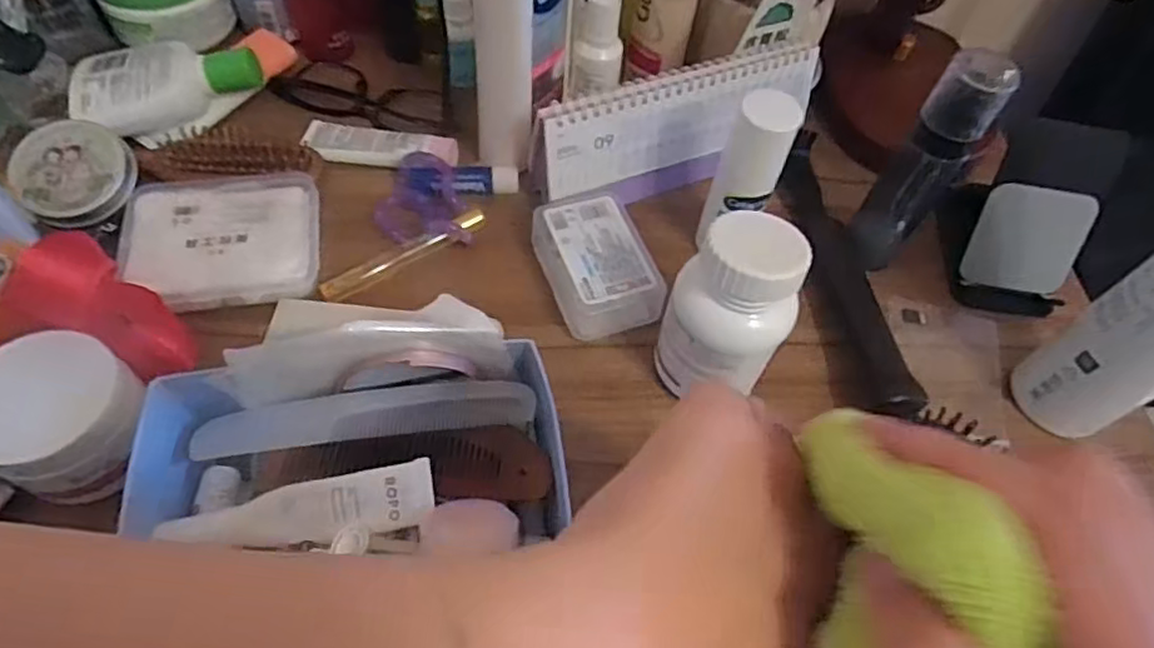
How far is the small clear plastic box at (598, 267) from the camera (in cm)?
44.6
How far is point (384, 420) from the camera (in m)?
0.340
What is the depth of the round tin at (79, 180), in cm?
43.9
